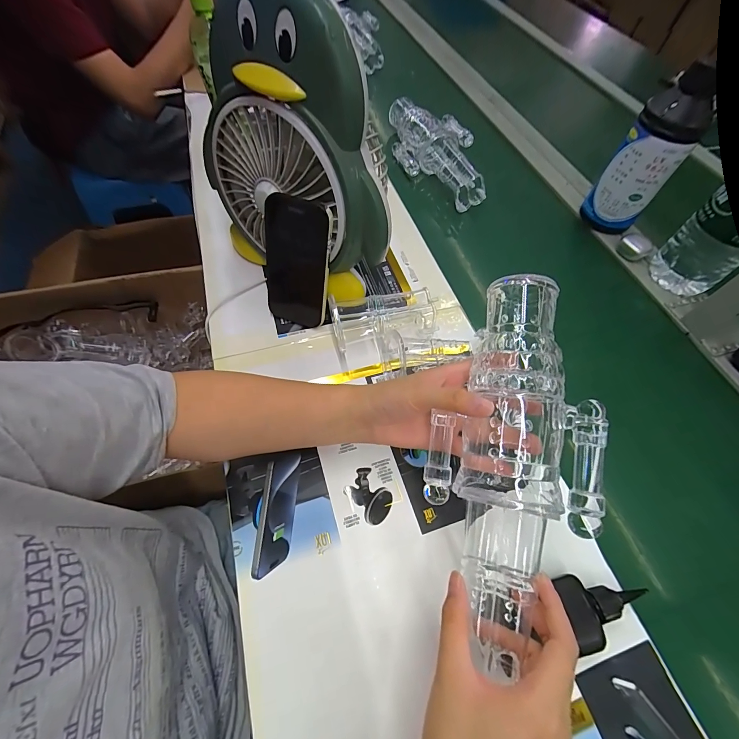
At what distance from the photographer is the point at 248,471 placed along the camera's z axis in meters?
0.361

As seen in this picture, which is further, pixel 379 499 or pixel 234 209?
pixel 234 209

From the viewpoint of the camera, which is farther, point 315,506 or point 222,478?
point 222,478

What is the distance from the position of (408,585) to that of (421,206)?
0.678 meters

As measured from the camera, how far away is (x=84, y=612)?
20.9 centimetres

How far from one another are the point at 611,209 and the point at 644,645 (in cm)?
57.7

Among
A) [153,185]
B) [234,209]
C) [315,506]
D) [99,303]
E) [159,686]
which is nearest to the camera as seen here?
[159,686]

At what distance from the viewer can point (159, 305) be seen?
70.9 centimetres

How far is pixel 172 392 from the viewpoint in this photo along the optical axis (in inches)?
12.91

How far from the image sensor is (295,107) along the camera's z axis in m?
0.312

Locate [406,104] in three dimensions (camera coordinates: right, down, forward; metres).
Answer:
(0.072, -0.514, 0.674)

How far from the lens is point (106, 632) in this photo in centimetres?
21.7

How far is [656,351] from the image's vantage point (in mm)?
537

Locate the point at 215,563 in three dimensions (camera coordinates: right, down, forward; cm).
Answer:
(-18.6, 23.5, 42.0)

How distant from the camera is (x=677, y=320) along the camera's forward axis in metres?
0.504

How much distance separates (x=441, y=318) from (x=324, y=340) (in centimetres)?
16.0

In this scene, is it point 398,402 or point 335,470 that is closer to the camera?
point 398,402

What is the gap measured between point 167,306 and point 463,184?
614 millimetres

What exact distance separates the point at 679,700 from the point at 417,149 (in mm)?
795

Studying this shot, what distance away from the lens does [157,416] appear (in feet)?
1.011

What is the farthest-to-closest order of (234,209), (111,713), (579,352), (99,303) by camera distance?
1. (99,303)
2. (579,352)
3. (234,209)
4. (111,713)

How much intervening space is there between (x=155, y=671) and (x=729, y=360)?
0.718m

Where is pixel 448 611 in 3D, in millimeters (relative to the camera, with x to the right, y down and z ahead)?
(54, 167, 239)
